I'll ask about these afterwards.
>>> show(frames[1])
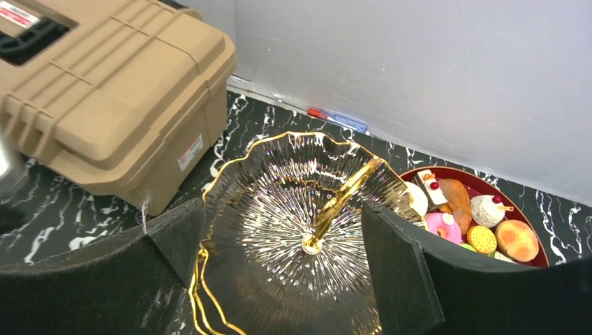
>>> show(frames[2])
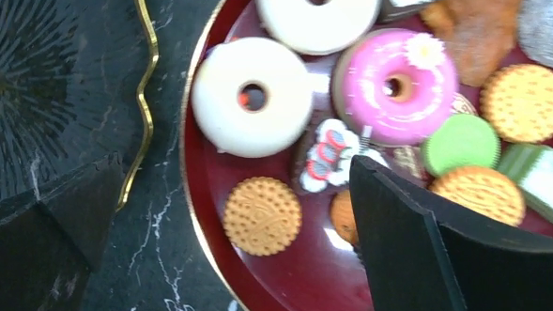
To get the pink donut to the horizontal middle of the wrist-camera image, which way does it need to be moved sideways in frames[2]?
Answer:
left
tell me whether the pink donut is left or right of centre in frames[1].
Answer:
right
